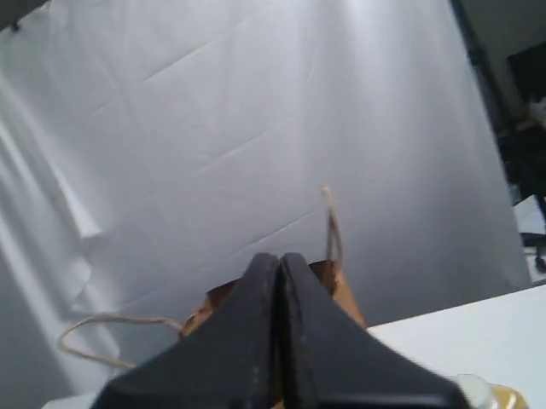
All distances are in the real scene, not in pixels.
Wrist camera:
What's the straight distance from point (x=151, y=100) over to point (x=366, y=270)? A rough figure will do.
72 cm
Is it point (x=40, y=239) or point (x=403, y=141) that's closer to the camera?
point (x=403, y=141)
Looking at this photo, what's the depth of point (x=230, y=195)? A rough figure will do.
113 cm
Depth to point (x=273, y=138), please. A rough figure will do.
107 cm
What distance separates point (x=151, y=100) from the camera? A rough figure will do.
109 cm
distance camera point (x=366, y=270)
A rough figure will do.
112 cm
